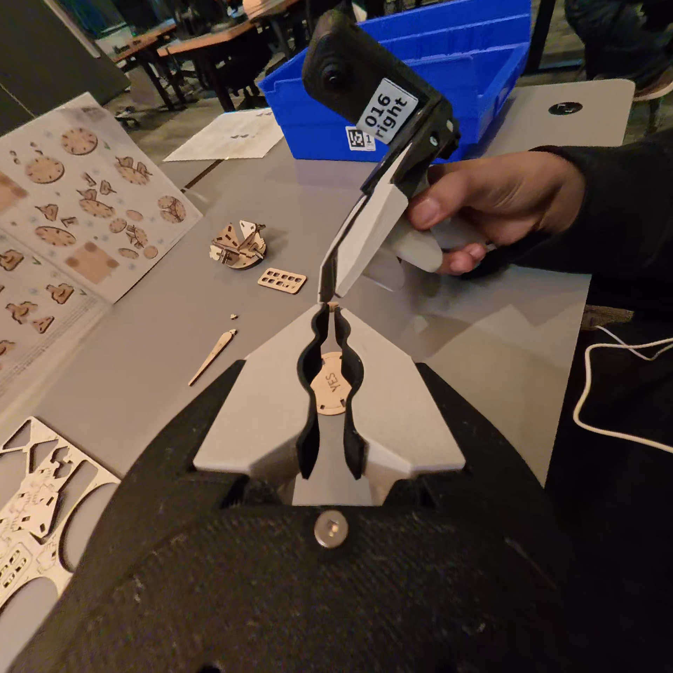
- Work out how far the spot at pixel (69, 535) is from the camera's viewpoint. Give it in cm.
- 20 cm
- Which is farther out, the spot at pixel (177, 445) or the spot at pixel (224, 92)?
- the spot at pixel (224, 92)
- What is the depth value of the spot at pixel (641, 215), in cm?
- 19 cm
